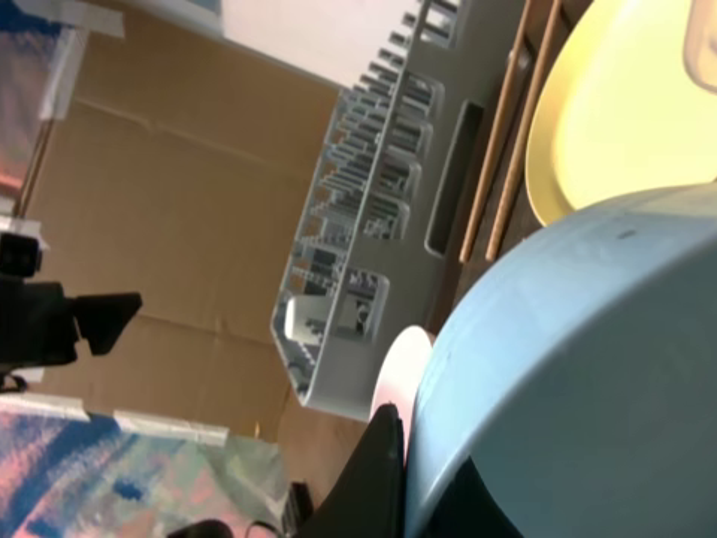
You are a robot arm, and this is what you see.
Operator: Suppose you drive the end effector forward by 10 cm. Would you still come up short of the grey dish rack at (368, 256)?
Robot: yes
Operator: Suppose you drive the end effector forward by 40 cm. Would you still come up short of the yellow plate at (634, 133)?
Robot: no
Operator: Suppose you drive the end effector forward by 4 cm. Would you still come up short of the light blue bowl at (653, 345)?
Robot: no
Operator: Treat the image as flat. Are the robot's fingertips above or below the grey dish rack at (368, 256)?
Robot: below
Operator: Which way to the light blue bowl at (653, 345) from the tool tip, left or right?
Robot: right
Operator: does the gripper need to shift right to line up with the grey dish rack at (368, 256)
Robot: no
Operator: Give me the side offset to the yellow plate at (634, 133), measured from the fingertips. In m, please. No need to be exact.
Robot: right by 0.13
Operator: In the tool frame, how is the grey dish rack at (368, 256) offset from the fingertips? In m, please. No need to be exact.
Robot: left by 0.04, then down by 0.10, then forward by 0.33
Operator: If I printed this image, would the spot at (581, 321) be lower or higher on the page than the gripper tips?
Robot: higher
